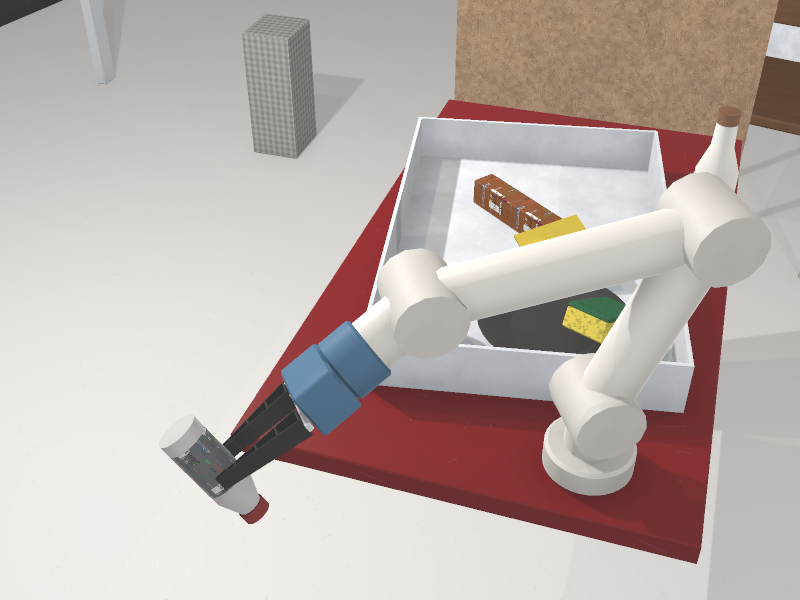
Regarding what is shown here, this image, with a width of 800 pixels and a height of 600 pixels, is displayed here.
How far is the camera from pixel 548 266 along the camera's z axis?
95.2cm

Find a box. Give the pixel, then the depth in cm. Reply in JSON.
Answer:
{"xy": [510, 204], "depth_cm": 149.1}

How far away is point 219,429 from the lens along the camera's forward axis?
230.0cm

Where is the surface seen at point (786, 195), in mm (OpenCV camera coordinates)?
(1250, -338, 3137)

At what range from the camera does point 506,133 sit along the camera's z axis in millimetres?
1649

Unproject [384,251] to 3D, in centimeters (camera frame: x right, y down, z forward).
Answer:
(-2.1, -6.7, 133.5)

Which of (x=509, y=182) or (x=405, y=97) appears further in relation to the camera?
(x=405, y=97)

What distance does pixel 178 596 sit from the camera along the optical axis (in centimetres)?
192.9

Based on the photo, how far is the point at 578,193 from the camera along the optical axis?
159.4 cm

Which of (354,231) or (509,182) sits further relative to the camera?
(354,231)

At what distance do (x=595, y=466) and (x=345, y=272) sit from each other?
51.3 cm

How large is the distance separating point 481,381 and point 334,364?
0.943 ft

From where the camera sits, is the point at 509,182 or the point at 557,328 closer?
the point at 557,328

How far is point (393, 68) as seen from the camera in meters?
3.936

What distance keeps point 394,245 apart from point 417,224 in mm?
116

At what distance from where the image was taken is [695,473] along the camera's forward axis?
110.8 cm

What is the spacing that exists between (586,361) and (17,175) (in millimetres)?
2696

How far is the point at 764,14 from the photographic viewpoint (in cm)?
168.7
